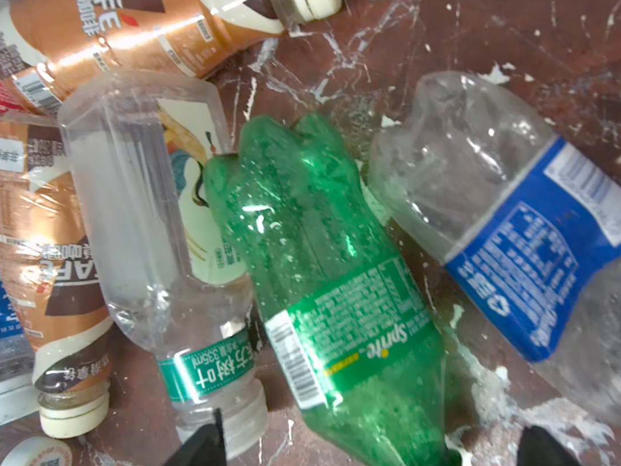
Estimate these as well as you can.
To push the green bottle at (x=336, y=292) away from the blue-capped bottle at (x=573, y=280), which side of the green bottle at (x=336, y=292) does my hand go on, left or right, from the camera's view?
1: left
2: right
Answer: 2
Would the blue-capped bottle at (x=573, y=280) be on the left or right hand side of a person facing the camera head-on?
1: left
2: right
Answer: 1
